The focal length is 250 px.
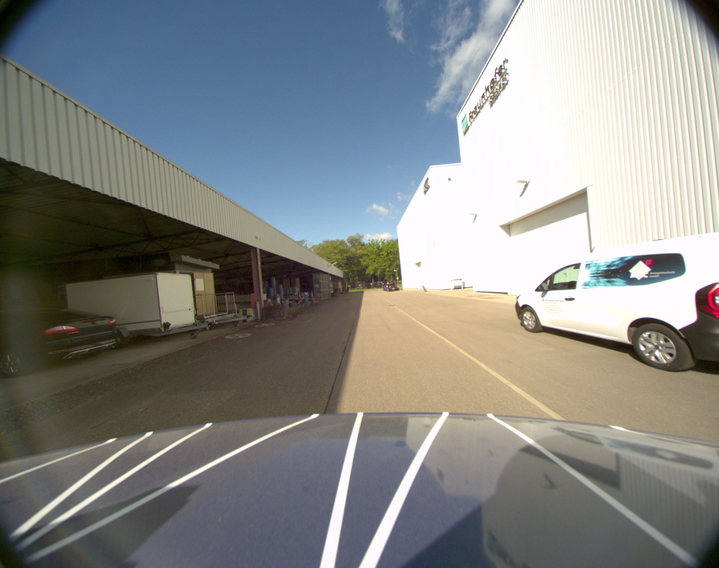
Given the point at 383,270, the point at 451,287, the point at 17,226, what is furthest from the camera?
the point at 383,270

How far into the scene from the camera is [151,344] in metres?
9.34

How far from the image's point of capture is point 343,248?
251ft

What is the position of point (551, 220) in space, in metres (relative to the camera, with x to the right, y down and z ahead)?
(9.36, -3.27, 12.38)

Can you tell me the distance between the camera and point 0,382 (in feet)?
17.9

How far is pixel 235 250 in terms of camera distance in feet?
66.3

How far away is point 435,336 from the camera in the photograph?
7568mm

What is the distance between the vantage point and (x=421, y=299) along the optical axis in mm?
21270

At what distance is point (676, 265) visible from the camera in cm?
333

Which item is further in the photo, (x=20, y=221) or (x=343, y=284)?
(x=343, y=284)

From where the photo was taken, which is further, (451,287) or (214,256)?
(451,287)

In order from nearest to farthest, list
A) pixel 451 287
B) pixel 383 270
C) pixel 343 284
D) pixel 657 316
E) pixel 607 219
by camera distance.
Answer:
pixel 657 316 < pixel 607 219 < pixel 451 287 < pixel 343 284 < pixel 383 270

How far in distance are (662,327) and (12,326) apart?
474 inches

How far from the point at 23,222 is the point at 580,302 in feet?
57.3

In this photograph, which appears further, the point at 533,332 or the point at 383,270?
the point at 383,270

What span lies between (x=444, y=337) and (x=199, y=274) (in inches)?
434

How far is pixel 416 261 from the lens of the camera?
4249 centimetres

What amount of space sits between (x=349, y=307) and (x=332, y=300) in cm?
1243

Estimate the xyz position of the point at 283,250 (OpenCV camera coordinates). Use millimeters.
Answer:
(-5422, -2562, 17731)

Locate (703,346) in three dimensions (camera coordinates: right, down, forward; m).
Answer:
(3.98, 0.69, 2.94)

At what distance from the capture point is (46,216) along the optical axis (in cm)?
919

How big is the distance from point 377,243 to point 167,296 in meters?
70.9

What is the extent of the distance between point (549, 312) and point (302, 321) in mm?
10261
